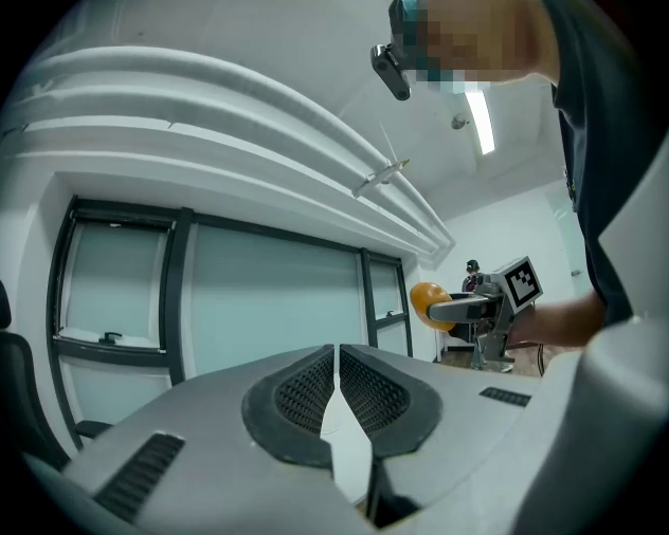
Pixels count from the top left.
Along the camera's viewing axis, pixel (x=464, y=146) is one hundred eighty-seven centimetres out.
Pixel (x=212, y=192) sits seventy-five centimetres from the camera.
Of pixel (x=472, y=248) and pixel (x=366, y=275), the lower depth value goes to pixel (x=366, y=275).
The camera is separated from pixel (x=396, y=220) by one hundred eighty-nine centimetres.
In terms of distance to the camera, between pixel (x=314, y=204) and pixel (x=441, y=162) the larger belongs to pixel (x=441, y=162).
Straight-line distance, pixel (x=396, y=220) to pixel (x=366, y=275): seventy-nine centimetres.
